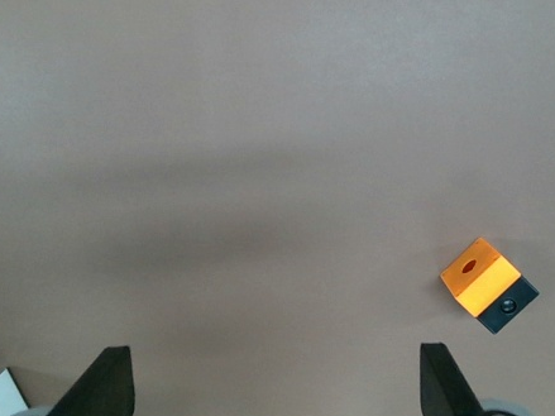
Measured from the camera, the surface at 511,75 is 55.1 centimeters away.
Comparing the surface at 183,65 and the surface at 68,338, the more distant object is the surface at 68,338.
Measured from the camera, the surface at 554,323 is 62.1 centimeters away.
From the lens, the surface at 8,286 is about 66.9 centimeters away.
